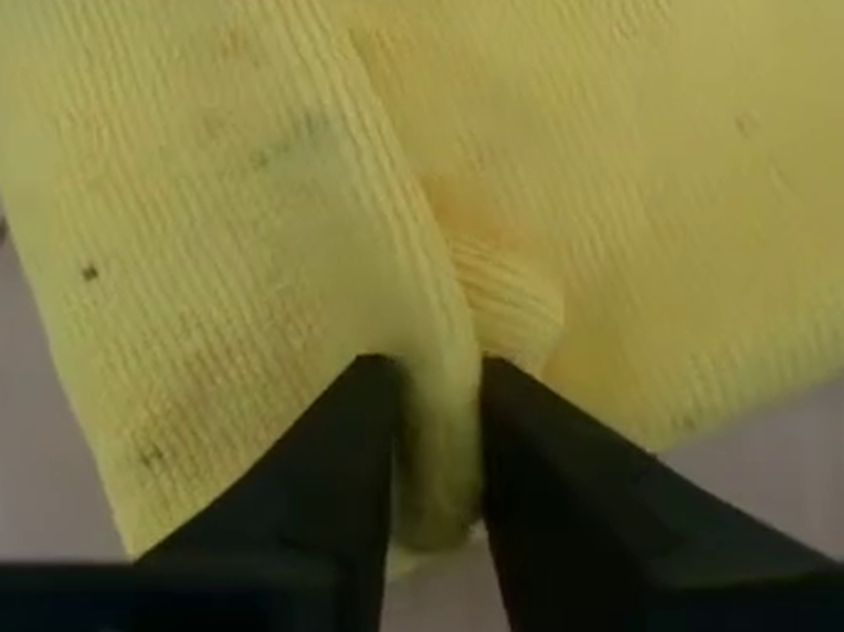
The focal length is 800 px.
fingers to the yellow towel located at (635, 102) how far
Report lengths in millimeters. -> 58
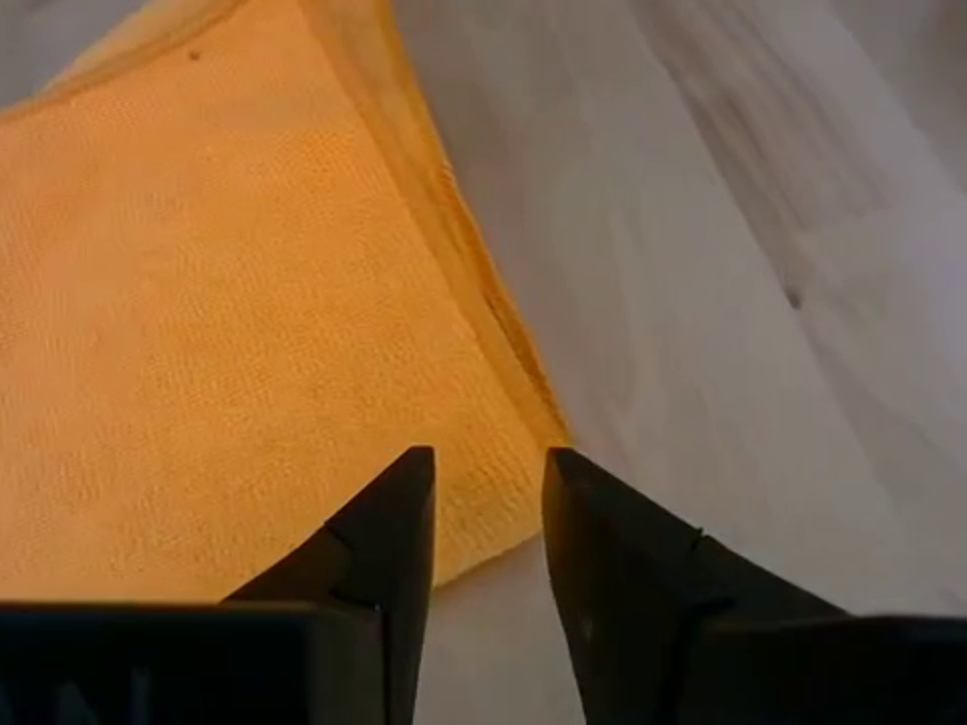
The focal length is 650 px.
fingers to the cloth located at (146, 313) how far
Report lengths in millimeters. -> 108
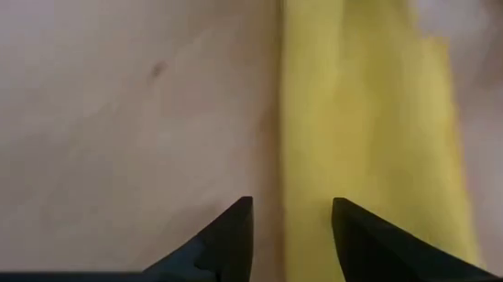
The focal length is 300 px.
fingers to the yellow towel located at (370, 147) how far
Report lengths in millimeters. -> 75
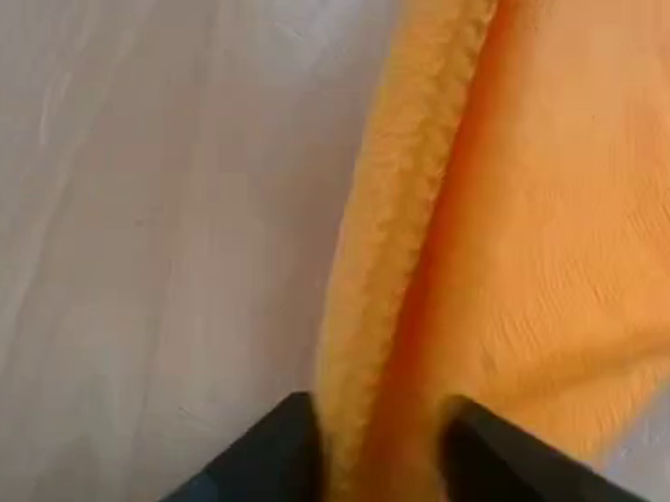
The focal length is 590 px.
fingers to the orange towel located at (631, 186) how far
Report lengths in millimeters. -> 97
